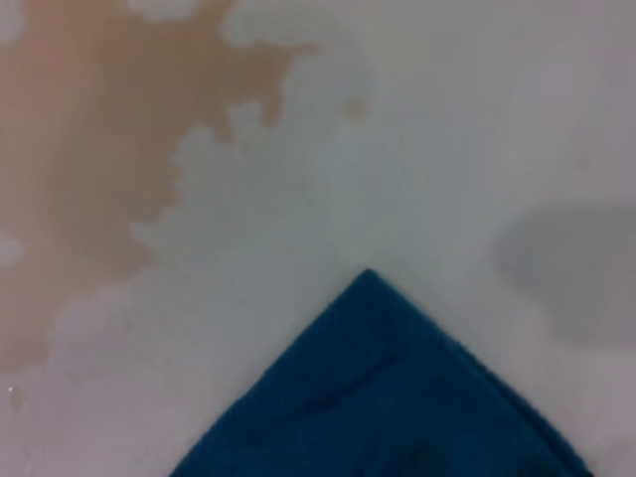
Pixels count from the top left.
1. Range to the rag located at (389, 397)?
It's about 20.5 centimetres away.
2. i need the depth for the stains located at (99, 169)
The depth is 22.7 centimetres.
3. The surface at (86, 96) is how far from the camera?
23.5 centimetres from the camera.
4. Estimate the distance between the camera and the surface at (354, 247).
Maybe 21.8 centimetres.
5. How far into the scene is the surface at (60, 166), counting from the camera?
Maybe 22.7 centimetres.
